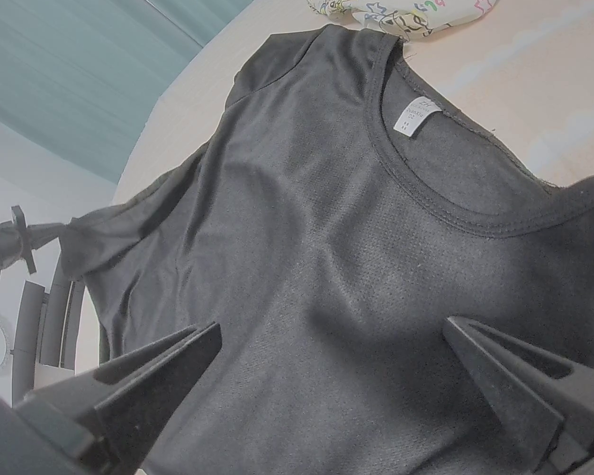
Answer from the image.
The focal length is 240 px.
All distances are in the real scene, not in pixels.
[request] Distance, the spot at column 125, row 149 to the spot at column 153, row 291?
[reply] 220 centimetres
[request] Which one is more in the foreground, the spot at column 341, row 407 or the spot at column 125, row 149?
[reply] the spot at column 341, row 407
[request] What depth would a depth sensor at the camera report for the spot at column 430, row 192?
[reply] 12 centimetres
